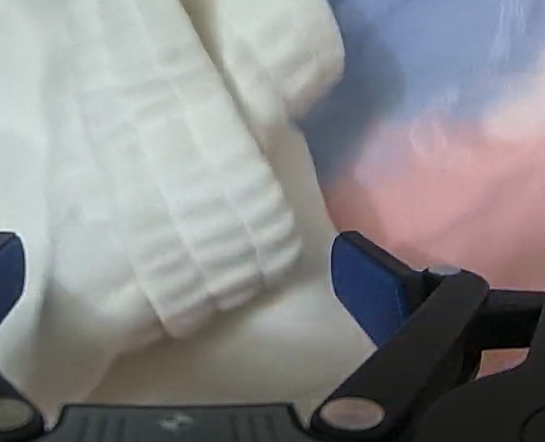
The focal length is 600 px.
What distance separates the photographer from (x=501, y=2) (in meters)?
0.247

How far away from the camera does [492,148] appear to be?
0.726 ft

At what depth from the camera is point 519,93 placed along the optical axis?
225mm

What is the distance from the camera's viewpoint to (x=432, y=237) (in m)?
0.218

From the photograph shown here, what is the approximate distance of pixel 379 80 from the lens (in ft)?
0.845

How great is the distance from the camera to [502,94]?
228 mm

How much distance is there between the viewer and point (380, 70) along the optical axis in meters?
0.260

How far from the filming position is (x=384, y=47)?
26.4 centimetres

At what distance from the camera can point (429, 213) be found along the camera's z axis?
0.222 metres
